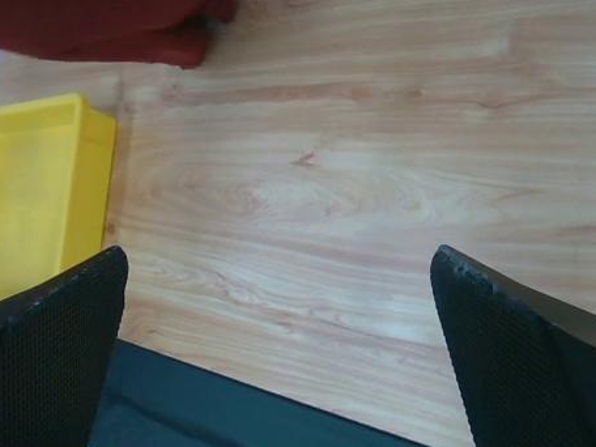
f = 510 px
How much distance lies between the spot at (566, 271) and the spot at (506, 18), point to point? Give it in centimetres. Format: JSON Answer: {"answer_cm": 19}
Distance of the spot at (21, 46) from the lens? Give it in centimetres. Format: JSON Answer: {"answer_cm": 40}
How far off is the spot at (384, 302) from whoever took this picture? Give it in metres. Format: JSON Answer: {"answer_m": 0.40}
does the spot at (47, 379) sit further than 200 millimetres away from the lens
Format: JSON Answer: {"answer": false}
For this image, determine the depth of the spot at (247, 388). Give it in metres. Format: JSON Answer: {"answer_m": 0.46}
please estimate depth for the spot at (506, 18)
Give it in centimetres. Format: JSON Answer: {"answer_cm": 37}
